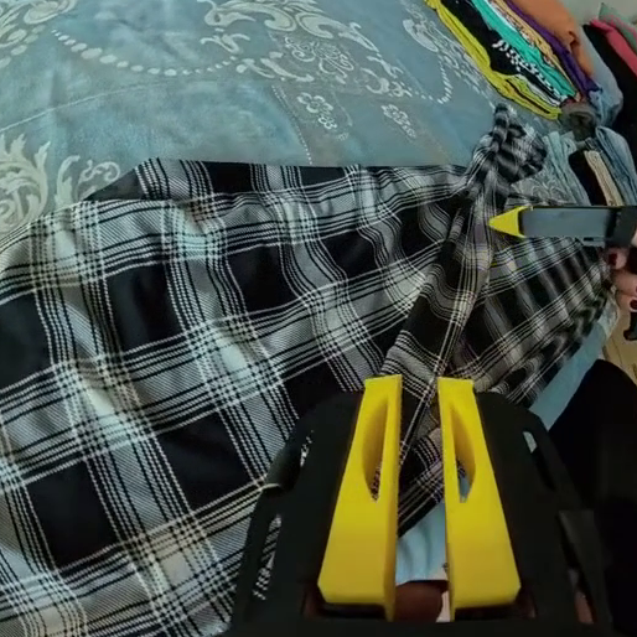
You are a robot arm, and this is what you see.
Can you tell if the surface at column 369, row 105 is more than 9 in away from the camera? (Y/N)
Y
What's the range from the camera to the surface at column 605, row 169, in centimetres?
Roughly 50.9 cm
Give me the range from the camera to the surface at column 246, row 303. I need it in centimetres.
Roughly 21.3 cm
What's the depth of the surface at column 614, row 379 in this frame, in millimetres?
Roughly 353 mm
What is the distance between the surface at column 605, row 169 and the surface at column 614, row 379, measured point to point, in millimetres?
Roughly 448 mm
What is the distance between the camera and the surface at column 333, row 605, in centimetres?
Roughly 5.3 cm
